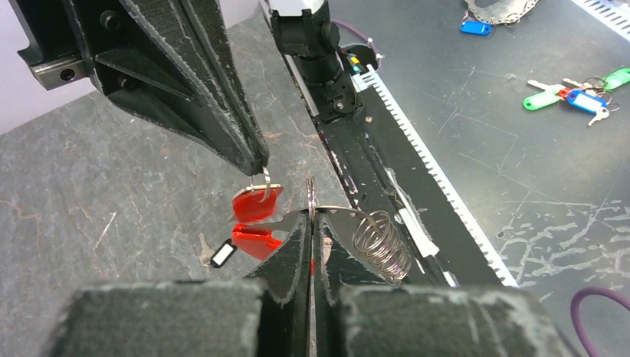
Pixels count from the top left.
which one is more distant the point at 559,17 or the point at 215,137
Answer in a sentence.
Ranking the point at 559,17 and the point at 215,137 by depth, the farther comes out as the point at 559,17.
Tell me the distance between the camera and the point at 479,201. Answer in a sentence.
From where the picture was taken, the point at 479,201 is about 422 mm away.
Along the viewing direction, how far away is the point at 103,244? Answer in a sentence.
The camera sees the point at 103,244 at a depth of 536 mm.
